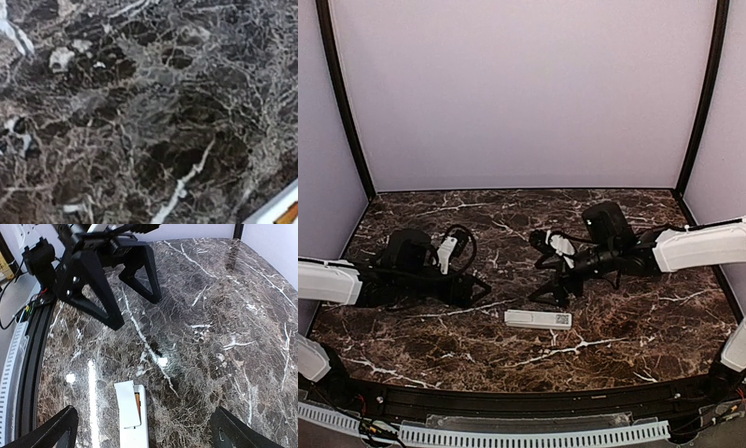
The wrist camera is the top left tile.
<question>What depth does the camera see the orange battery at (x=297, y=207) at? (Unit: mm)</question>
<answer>194 millimeters.</answer>
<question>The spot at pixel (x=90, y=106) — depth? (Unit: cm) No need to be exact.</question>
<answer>21 centimeters.</answer>
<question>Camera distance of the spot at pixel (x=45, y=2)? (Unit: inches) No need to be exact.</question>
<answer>9 inches.</answer>
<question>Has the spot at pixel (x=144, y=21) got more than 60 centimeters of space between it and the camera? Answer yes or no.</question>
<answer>No.</answer>
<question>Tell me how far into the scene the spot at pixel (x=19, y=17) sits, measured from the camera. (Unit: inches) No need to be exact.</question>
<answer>8 inches.</answer>
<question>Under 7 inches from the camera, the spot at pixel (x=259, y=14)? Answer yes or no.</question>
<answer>No.</answer>
